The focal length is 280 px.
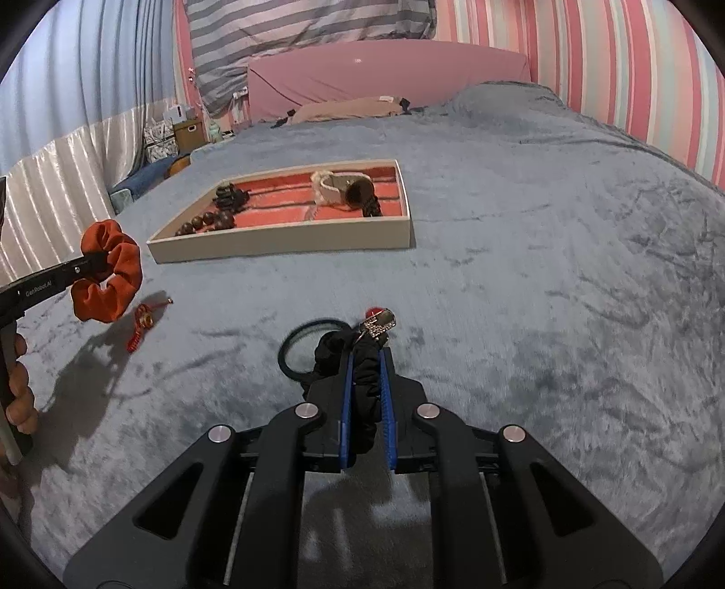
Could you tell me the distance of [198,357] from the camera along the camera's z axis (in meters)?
0.181

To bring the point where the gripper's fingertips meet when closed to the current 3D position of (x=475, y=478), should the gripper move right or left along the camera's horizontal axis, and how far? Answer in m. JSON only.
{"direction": "right", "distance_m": 0.024}

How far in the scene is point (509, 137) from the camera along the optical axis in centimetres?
70.0

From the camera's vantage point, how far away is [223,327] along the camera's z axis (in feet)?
0.670

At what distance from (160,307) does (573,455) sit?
0.363 meters

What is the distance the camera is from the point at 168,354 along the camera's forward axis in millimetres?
183

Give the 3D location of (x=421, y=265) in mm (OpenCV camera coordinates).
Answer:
(54, -21, 254)

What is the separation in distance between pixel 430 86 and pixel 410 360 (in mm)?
1891

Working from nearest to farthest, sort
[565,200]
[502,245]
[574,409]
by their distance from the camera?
[574,409] < [502,245] < [565,200]

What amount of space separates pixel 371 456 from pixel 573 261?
0.268 metres

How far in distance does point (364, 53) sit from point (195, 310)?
1.942 m

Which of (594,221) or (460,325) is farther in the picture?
(594,221)

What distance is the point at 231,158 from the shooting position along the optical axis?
0.806m

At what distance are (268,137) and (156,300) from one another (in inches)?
40.52

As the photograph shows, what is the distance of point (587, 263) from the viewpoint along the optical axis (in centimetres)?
22.7

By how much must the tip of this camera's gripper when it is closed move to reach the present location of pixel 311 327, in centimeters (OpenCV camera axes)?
(-3.8, -0.8, 7.1)

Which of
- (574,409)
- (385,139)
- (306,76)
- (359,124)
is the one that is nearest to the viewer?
(574,409)

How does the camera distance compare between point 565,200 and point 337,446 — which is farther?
point 565,200

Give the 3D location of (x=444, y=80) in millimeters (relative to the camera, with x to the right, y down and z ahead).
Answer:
(533, -1349, 1392)

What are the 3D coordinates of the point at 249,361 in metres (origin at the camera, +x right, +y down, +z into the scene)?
(-0.077, 0.050, 0.178)

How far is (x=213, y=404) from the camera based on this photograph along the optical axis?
15.1 cm

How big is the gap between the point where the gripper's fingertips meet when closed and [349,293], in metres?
0.105

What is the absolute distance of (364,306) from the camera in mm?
217

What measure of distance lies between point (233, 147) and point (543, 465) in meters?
1.272

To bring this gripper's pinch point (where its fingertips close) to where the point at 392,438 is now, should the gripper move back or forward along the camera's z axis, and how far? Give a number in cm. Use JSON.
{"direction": "back", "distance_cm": 6.2}

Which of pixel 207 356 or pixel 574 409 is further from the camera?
pixel 207 356

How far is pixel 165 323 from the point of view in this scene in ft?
0.701
